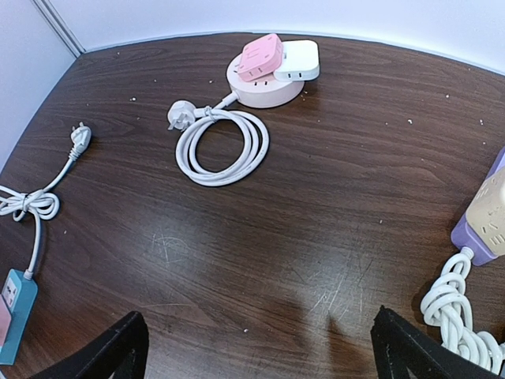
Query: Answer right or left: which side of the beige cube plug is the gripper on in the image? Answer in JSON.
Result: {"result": "left"}
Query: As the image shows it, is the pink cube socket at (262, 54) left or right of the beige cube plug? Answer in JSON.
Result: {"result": "left"}
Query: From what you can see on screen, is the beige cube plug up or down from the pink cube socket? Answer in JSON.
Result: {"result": "down"}
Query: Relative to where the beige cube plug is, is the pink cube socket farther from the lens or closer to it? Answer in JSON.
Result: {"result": "farther"}
